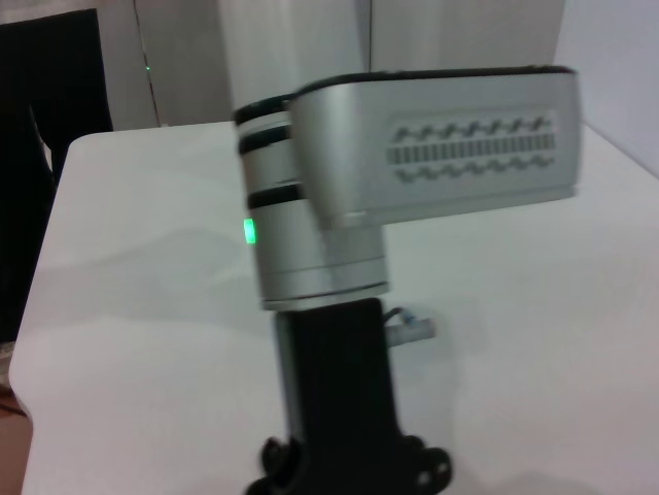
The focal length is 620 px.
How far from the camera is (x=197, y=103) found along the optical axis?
73.73 inches

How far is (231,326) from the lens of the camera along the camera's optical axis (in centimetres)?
45.5

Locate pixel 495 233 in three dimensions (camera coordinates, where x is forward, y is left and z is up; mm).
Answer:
(555, -142, 14)

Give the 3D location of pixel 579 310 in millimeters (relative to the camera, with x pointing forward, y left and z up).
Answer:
(472, -183, -46)

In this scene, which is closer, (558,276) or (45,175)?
(558,276)

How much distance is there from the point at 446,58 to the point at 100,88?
75.1cm

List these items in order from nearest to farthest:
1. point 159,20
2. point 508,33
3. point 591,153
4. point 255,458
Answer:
point 255,458 → point 591,153 → point 508,33 → point 159,20

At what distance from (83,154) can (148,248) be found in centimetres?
19.9

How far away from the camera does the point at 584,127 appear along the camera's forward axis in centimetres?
72.6

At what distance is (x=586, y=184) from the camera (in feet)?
2.05

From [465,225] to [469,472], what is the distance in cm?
25.8

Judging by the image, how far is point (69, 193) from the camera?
0.60 meters

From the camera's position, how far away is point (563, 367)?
0.43 meters

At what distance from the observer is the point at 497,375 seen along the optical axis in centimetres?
41.8

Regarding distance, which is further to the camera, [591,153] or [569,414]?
[591,153]

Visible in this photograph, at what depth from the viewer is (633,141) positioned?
0.66 meters

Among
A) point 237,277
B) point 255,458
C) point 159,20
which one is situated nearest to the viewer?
point 255,458

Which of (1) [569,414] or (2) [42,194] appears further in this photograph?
(2) [42,194]

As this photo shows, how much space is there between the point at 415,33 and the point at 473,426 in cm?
135.8

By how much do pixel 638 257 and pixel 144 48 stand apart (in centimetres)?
155.9

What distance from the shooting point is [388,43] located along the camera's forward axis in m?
1.76

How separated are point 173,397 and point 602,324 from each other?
12.12 inches

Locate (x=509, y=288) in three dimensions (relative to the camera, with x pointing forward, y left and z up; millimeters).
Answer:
(493, -136, -31)
